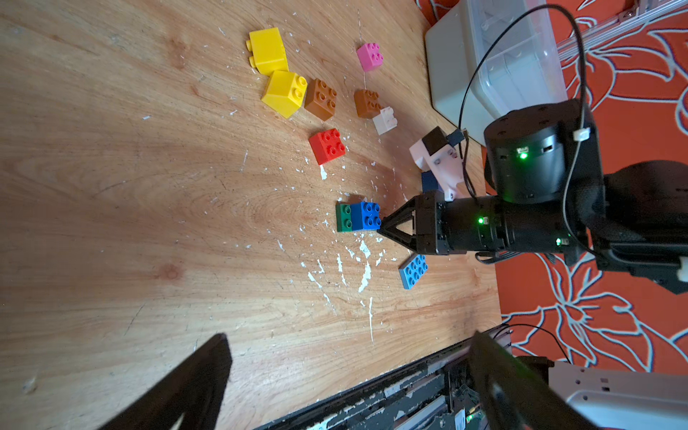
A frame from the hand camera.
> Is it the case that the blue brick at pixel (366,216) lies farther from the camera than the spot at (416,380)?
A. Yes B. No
B
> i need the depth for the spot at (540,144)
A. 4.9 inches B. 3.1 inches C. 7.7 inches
C
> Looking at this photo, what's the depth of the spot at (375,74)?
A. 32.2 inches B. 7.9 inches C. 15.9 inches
C
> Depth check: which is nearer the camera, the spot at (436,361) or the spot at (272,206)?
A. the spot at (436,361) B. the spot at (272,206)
B
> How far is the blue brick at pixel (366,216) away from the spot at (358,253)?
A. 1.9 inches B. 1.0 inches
A
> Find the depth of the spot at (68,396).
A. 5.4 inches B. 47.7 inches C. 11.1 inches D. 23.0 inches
A
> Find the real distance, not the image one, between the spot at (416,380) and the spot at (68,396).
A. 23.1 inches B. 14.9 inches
B
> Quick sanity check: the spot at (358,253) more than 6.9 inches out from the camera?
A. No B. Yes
B
